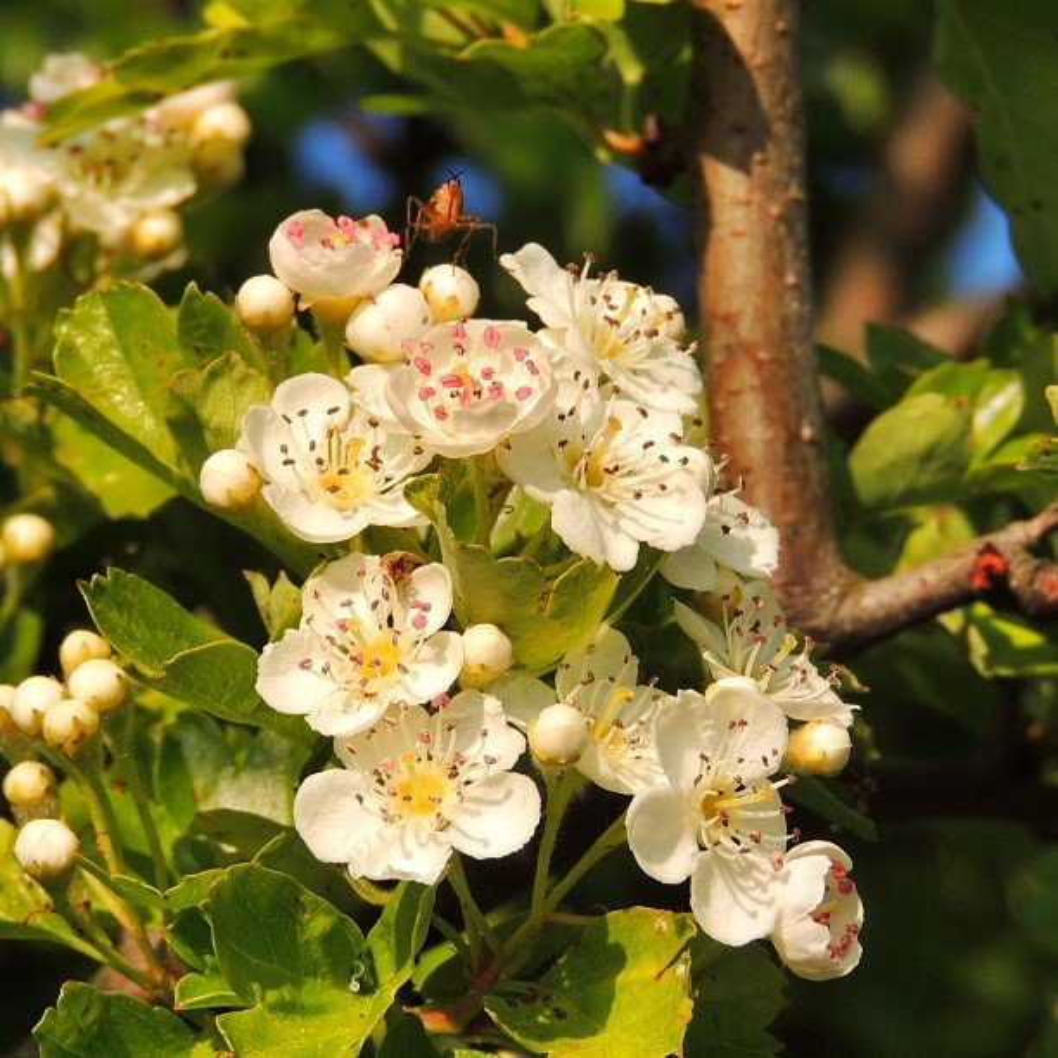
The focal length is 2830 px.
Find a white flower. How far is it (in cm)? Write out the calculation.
Pixel: (718, 809)
Opposite edges: (714, 685), (721, 941)
Apparent size = sqrt((721 - 714)**2 + (941 - 685)**2) = 256 px
Actual size ~ 1.7 cm
Depth = focal length * actual size / apparent size = 2830 * 1.7 / 256 = 18.8 cm
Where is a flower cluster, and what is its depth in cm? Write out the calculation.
Pixel: (590, 510)
Opposite edges: (284, 225), (818, 977)
Apparent size = sqrt((818 - 284)**2 + (977 - 225)**2) = 922 px
Actual size ~ 6.1 cm
Depth = focal length * actual size / apparent size = 2830 * 6.1 / 922 = 18.7 cm
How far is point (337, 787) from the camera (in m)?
0.184
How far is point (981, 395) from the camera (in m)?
0.244
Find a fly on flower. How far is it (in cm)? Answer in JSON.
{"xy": [445, 218], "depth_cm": 22.4}
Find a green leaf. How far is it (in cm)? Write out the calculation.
Pixel: (184, 652)
Opposite edges: (89, 583), (313, 744)
Apparent size = sqrt((313 - 89)**2 + (744 - 583)**2) = 276 px
Actual size ~ 1.8 cm
Depth = focal length * actual size / apparent size = 2830 * 1.8 / 276 = 18.5 cm
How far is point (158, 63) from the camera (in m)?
0.236
